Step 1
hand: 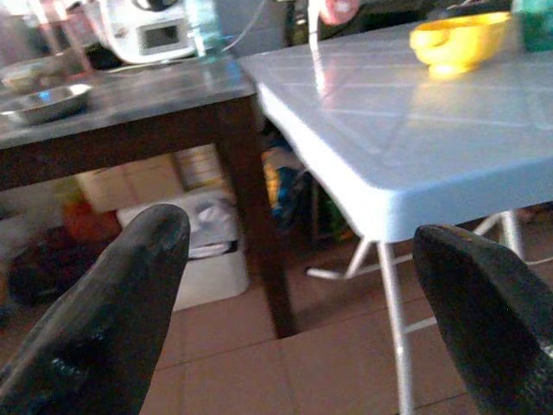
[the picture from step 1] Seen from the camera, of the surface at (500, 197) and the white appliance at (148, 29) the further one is the white appliance at (148, 29).
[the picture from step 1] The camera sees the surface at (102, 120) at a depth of five hundred sixty-four millimetres.
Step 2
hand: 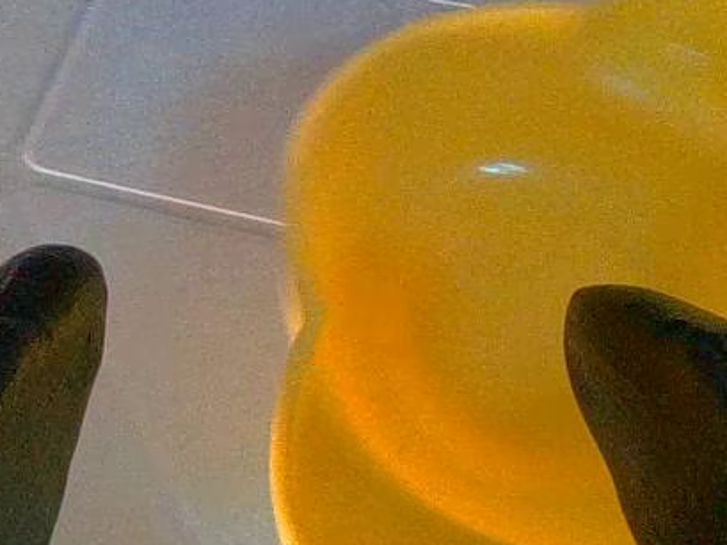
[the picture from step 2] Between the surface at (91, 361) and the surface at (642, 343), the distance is sixty-nine millimetres.
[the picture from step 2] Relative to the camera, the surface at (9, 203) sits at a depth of one hundred ninety-six millimetres.
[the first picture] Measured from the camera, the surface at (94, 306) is sixty millimetres away.
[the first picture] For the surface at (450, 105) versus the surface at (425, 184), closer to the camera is the surface at (425, 184).
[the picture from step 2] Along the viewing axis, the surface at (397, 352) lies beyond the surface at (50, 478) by eighty-one millimetres.
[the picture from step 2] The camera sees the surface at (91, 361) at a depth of ninety-four millimetres.
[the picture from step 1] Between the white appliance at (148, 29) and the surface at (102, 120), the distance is four hundred fifty-six millimetres.
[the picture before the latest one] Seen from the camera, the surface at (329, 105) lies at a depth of four hundred twenty-six millimetres.
